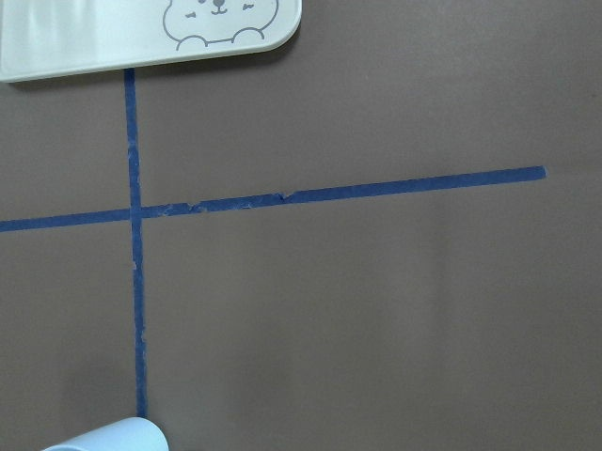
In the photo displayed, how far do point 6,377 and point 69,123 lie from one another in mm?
234

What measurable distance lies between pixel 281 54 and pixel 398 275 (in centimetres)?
20.4

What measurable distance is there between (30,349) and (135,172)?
0.18m

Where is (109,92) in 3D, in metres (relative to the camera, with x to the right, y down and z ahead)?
(-0.172, -0.118, 0.388)

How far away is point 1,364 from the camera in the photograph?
387 millimetres

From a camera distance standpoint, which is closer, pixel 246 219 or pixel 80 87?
pixel 246 219

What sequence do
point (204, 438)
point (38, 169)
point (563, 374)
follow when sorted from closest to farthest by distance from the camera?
point (563, 374) < point (204, 438) < point (38, 169)

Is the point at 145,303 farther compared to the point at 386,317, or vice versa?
the point at 145,303

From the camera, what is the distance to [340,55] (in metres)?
0.35

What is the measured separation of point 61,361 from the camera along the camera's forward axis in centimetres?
37.6

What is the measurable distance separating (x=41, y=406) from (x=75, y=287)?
0.11 m

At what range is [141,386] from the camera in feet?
1.18

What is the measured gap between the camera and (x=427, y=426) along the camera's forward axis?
0.32 meters

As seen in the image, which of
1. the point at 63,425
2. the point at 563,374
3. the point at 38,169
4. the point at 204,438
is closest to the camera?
the point at 563,374

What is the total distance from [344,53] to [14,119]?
310 millimetres

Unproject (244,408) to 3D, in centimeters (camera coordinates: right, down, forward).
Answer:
(-4.6, 14.6, 34.3)

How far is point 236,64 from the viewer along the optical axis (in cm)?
36.7

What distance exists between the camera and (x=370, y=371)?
1.075ft

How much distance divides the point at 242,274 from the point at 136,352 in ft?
0.37

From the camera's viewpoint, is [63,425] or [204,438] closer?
[204,438]

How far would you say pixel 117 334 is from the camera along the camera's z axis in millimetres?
369

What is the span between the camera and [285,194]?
0.35 meters

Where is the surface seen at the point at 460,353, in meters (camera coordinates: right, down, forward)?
(0.115, 0.095, 0.317)
